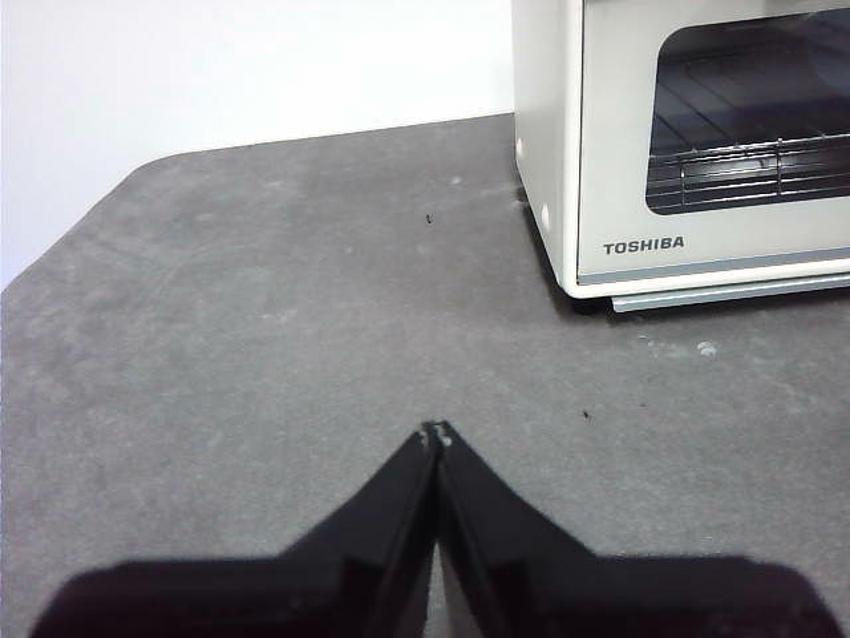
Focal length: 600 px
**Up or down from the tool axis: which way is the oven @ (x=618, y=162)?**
It's up in the gripper's frame.

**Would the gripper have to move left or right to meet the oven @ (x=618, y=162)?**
Right for the oven @ (x=618, y=162).

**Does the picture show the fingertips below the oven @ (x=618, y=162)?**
Yes.

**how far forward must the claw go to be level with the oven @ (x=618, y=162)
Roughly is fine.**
Approx. 20 centimetres.

